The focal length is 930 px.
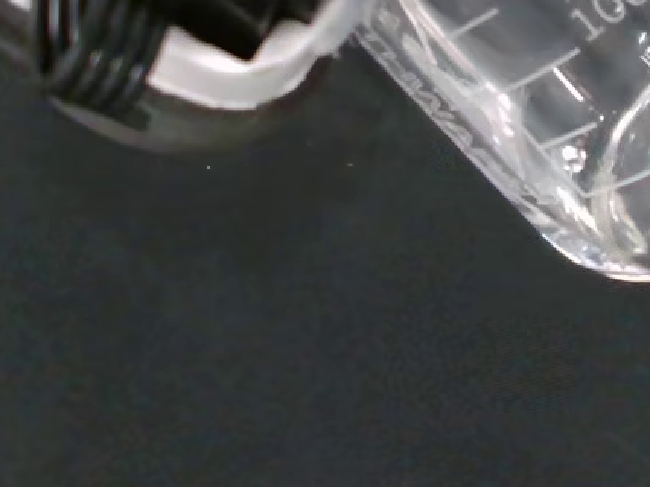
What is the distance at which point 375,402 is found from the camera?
0.764 feet

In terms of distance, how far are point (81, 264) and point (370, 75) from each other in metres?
0.09

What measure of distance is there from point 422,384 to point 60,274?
0.10 meters

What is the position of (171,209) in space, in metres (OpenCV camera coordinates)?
(-0.040, -0.009, 0.247)

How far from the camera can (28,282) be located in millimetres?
242

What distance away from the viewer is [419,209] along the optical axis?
24.6cm

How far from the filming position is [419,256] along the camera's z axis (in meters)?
0.24

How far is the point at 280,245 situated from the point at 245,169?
2.3 cm

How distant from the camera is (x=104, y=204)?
24.8 cm

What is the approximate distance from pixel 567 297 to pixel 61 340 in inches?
5.05

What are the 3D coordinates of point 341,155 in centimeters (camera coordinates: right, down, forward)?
(0.4, -2.4, 25.1)

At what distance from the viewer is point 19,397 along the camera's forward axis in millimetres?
235

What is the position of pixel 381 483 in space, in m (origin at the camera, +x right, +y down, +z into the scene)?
(0.014, 0.058, 0.228)

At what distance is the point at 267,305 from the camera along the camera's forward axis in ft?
0.79

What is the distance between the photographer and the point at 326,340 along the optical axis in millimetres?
237

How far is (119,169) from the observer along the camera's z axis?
0.822 feet

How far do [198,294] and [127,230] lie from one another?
2.6 cm

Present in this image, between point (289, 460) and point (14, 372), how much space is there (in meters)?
0.07
